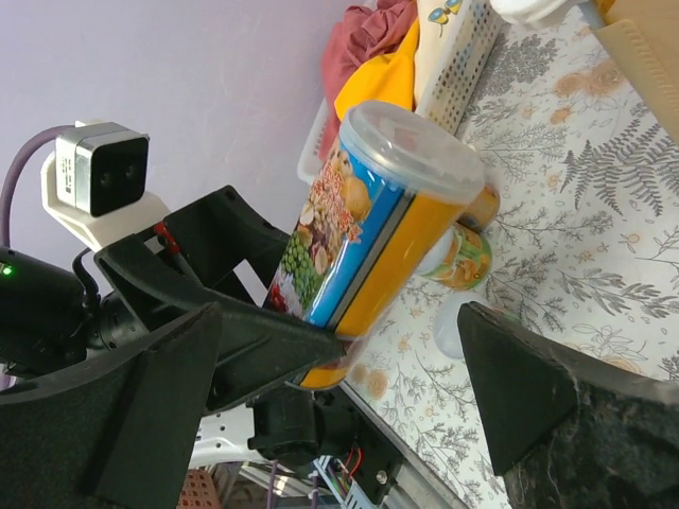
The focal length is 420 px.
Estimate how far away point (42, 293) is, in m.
0.24
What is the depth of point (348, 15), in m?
0.63
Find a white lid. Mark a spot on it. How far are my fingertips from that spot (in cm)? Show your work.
Where the fingertips would meet: at (341, 311), depth: about 14.9 cm
White lid: at (404, 147), depth: about 15.4 cm
Forward = object depth - fingertip depth = 15.4 - 14.9 = 0.5 cm
Right of the fingertips: about 2.3 cm
Down from the fingertips: about -6.0 cm
Total distance = sqrt(forward^2 + right^2 + down^2) = sqrt(0.5^2 + 2.3^2 + (-6.0)^2) = 6.4 cm
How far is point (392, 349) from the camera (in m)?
0.56
